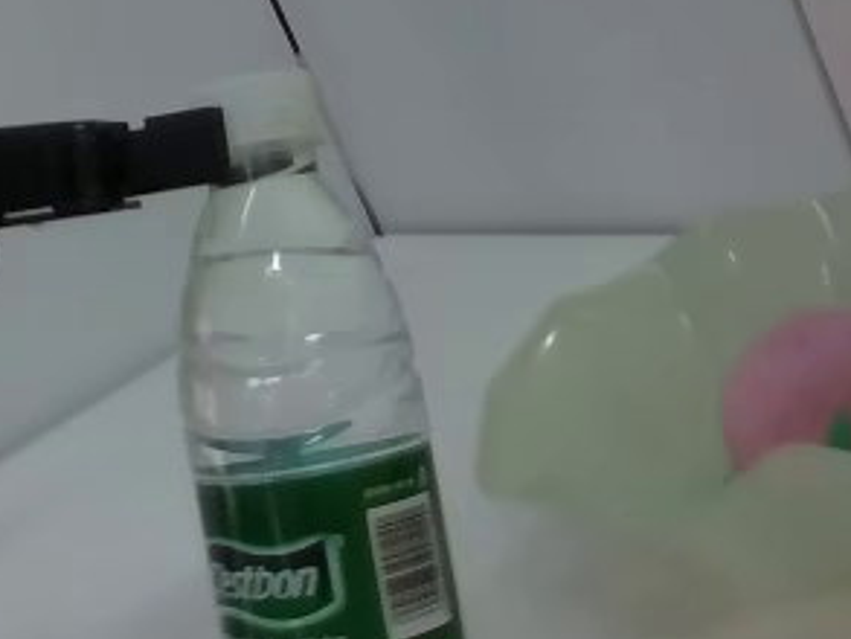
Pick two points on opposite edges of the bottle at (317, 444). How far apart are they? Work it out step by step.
True size ≈ 6.0 cm
Edge pixels: (193, 466), (425, 426)
Size in the image = √((425 - 193)² + (466 - 426)²) = 235 px
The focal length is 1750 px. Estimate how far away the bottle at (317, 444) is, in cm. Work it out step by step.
Depth = focal length · true size / size in the image = 1750 · 6.0 / 235 = 44.7 cm
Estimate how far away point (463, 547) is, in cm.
62.6
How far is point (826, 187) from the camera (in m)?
0.74
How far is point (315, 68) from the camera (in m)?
1.04
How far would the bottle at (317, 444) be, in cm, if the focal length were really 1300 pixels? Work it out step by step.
Depth = focal length · true size / size in the image = 1300 · 6.0 / 235 = 33.2 cm
